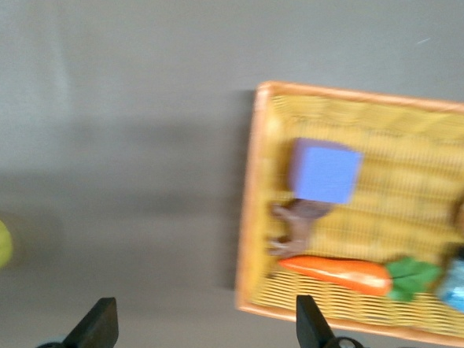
Fingertips to the yellow basket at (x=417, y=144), what's the distance in millimeters? A rough figure will do.
Answer: 357 millimetres
